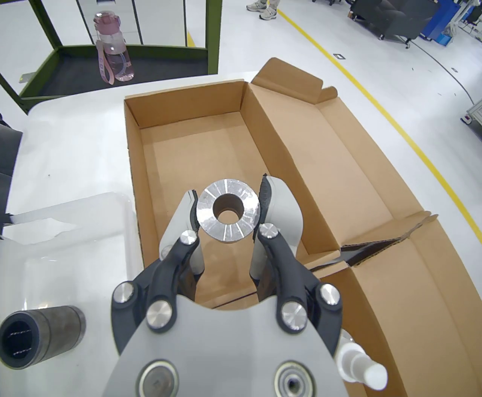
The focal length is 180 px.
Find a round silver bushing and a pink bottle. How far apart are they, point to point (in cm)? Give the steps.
Round silver bushing: at (228, 192), depth ≈ 11.5 cm
Pink bottle: at (111, 44), depth ≈ 57.2 cm
Offset across the image ≈ 65.1 cm
Depth offset = 57.2 - 11.5 = 45.7 cm
Straight-line distance = sqrt(offset across the image^2 + depth offset^2) = sqrt(65.1^2 + 45.7^2) = 79.5 cm
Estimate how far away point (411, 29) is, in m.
2.283
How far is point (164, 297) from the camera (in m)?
0.062
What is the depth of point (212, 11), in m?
0.393
